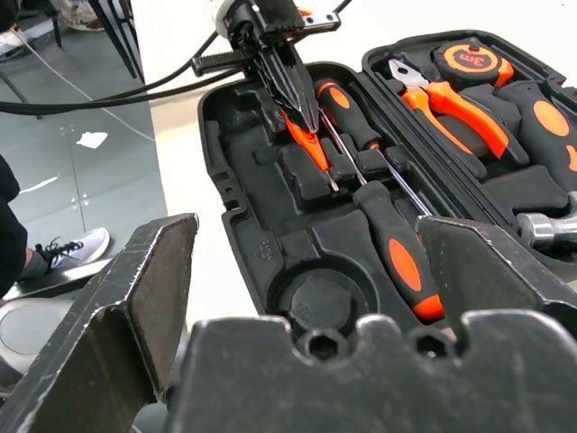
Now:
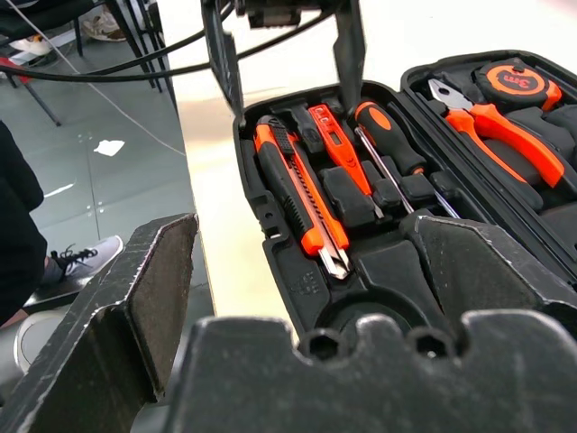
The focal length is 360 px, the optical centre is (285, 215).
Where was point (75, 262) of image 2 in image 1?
[60, 255]
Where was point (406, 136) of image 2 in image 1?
[363, 114]
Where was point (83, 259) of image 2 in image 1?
[69, 251]
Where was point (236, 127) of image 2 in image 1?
[201, 108]
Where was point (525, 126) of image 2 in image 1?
[476, 102]
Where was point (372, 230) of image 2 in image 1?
[328, 203]
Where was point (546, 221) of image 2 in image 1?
[487, 189]
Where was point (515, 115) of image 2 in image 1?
[467, 92]
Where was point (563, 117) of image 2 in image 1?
[512, 93]
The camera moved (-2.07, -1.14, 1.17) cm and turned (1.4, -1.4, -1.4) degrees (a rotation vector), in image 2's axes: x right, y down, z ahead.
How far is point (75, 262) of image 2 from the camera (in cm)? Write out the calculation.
Same point in image 1: (60, 255)
Lens distortion: small
Corrected for the turn = (60, 255) rotated by (-1.4, 1.4, 1.4) degrees = (70, 258)
Disparity in x = 70 - 75 = -5 px, too small to triangulate
Depth ≈ 104.7 cm
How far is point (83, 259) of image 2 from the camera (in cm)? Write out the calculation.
Same point in image 1: (69, 251)
Lens distortion: small
Corrected for the turn = (69, 251) rotated by (-1.4, 1.4, 1.4) degrees = (79, 254)
Disparity in y = 254 - 259 = -5 px, too small to triangulate
Depth ≈ 105.7 cm
